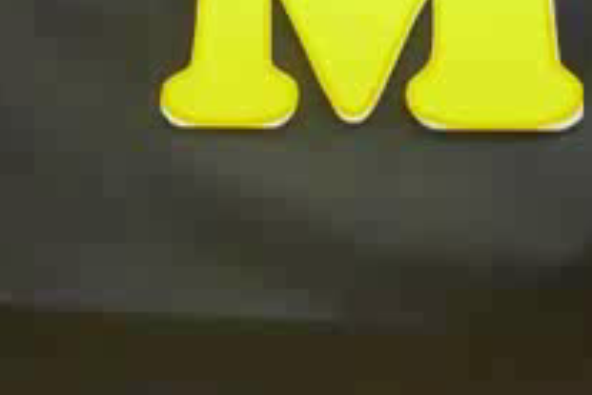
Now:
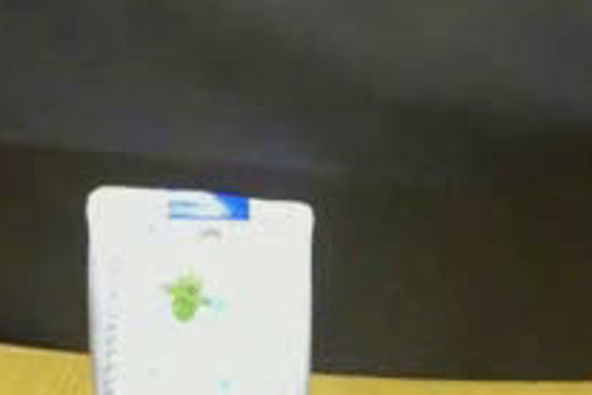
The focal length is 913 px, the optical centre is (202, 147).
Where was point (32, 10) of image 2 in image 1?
[57, 185]
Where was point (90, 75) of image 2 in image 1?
[112, 246]
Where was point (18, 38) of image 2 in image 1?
[46, 211]
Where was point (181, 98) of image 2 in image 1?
[194, 263]
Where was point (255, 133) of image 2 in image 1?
[260, 289]
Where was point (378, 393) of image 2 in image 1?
out of view
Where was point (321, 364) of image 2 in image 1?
out of view
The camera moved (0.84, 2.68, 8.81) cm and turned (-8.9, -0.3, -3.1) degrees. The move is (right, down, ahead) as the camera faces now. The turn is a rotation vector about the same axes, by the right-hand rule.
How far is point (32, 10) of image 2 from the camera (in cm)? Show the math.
In image 1: (57, 185)
Lens distortion: too large to triangulate
Depth ≈ 62.5 cm
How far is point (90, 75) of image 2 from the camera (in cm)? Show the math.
In image 1: (112, 246)
Lens distortion: too large to triangulate
Depth ≈ 62.6 cm
